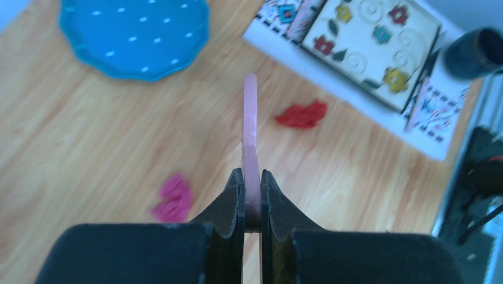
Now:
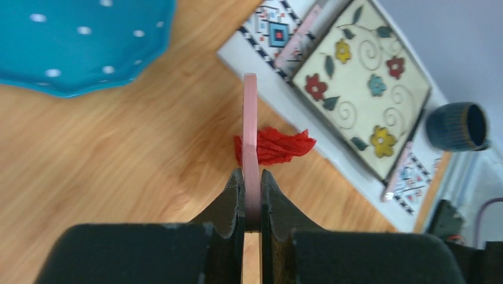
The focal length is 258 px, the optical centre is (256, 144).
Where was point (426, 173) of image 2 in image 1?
[453, 103]
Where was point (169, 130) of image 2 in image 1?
[219, 95]
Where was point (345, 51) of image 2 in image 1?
[346, 12]
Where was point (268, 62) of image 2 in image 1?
[282, 35]
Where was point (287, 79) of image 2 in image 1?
[299, 44]
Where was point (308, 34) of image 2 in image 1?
[311, 7]
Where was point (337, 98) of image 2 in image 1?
[345, 51]
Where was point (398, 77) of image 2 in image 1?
[403, 23]
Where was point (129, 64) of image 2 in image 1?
[186, 55]
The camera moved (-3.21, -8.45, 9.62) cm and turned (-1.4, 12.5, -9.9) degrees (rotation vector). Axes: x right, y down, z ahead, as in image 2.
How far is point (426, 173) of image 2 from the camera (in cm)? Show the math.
Match in image 1: (453, 103)
Lens distortion: small
Corrected for the turn = (453, 103) rotated by (1.4, -12.5, 9.9) degrees = (380, 128)
Disparity in x = 380 - 426 = -46 px
Pixels from centre = 380 - 256 = 124 px
Depth = (focal length * move right - pixels from centre * move ahead) / disparity = (258 * (-3.21) - 124 * 9.62) / (-46) = (-828.18 - 1192.88) / (-46) = -2021.06 / (-46) = 43.9 cm
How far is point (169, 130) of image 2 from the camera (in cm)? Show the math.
Match in image 1: (219, 95)
Lens distortion: small
Corrected for the turn = (219, 95) rotated by (1.4, -12.5, 9.9) degrees = (169, 75)
Disparity in y = 75 - 130 = -55 px
Pixels from centre = 75 - 144 = -69 px
Depth = (focal length * move down - pixels from centre * move ahead) / disparity = (258 * (-8.45) - (-69) * 9.62) / (-55) = (-2180.1 - (-663.78)) / (-55) = -1516.32 / (-55) = 27.6 cm
